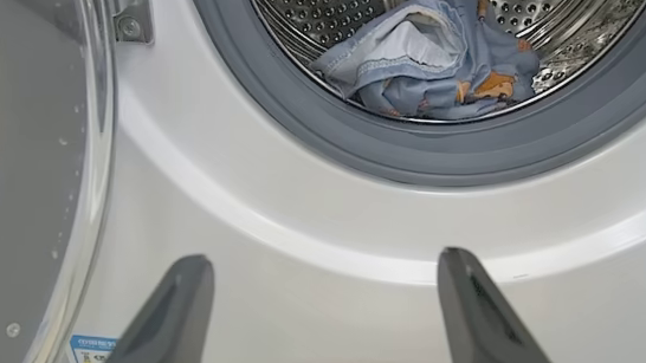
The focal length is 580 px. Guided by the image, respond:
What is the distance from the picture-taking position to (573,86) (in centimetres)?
39.7

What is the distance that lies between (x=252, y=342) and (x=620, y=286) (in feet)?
0.919

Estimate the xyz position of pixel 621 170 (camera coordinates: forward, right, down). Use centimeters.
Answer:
(37.7, 19.8, -0.7)

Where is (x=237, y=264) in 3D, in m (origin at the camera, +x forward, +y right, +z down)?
(0.413, -0.061, 0.059)

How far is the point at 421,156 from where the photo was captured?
38.9 centimetres

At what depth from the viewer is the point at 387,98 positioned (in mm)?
412

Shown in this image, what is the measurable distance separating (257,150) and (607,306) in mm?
282

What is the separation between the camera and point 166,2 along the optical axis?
31.7cm

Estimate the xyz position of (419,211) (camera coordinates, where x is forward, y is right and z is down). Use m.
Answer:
(0.402, 0.067, 0.021)

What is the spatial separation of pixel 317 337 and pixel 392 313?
0.064 m

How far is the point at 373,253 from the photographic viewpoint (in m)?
0.422

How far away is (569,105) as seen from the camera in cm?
38.8

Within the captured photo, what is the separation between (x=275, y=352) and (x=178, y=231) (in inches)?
5.54

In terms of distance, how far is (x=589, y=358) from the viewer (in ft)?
1.504

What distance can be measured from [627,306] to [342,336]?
21.5 cm

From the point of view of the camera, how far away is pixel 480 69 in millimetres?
442

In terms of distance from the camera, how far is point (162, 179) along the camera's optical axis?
1.215 ft

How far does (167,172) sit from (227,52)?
89 mm

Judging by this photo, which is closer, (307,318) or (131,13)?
(131,13)
